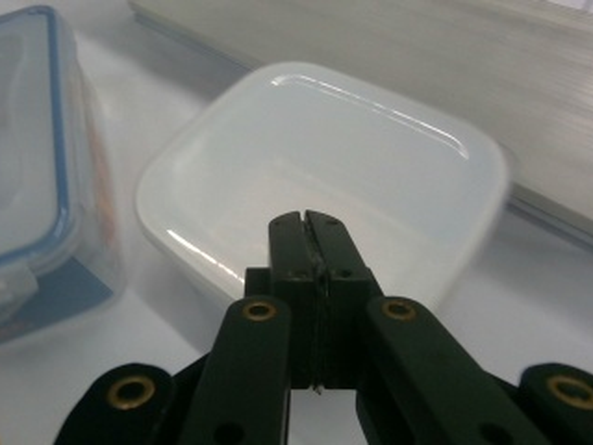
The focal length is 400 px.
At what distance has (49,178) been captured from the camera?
0.159 m

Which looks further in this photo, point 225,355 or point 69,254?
point 69,254

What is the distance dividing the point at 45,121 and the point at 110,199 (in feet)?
0.236

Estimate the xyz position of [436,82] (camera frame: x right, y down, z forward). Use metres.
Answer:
(0.084, -0.085, 0.250)

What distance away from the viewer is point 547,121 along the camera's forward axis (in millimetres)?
226

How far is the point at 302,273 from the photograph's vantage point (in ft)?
0.276

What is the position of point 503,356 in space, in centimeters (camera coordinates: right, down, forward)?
(8.9, 5.8, 17.9)

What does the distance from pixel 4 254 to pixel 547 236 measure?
0.241 metres

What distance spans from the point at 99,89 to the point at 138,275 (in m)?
0.171

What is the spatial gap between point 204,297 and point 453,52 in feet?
0.707

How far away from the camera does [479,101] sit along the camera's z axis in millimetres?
239

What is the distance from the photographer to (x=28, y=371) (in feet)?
0.618

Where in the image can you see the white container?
[321, 175]

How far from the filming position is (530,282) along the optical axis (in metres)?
0.196

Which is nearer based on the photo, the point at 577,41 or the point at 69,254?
the point at 69,254

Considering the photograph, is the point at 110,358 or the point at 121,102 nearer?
the point at 110,358

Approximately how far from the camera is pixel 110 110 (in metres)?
0.285

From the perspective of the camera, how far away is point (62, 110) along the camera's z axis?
183 millimetres
